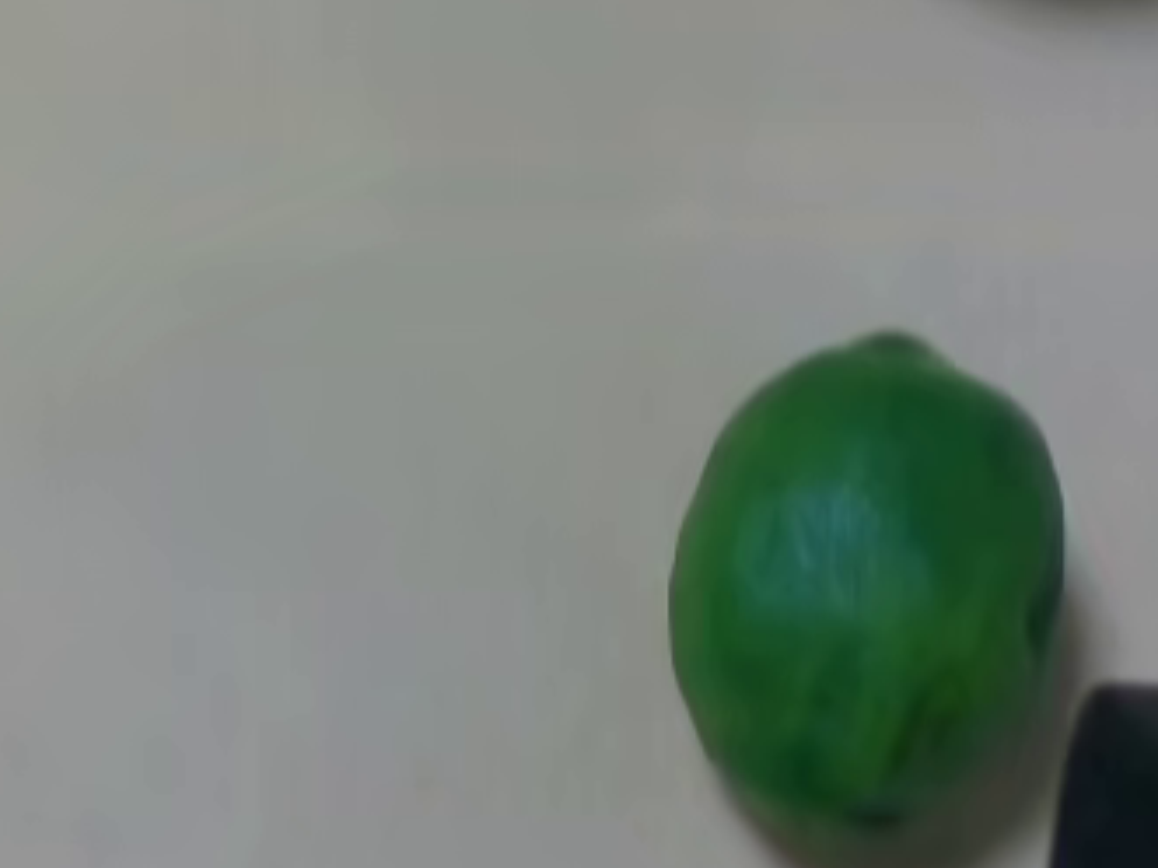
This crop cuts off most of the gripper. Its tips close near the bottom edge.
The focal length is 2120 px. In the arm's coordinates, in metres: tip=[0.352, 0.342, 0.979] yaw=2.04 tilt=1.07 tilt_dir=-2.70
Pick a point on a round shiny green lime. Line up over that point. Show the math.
Round shiny green lime: pixel (869, 586)
Where the gripper would land: below the image
Gap right in the image: about 0.071 m
Gap up in the image: about 0.112 m
Image right, in the arm's axes = (cos(yaw), sin(yaw)) = (cos(2.04), sin(2.04)) = (-0.452, 0.892)
Image up, in the arm's axes = (-sin(yaw), cos(yaw)) = (-0.892, -0.452)
Move = gap right * image right + gap up * image up = 0.071 * (-0.452, 0.892) + 0.112 * (-0.892, -0.452) = (-0.132, 0.013) m
New position = tip + move = (0.352, 0.342) + (-0.132, 0.013) = (0.220, 0.355) m
Length of the move = sqrt((-0.132)^2 + 0.013^2) = 0.133 m
Lined up before moving (within 0.02 m)? 0.133 >= 0.02, so no
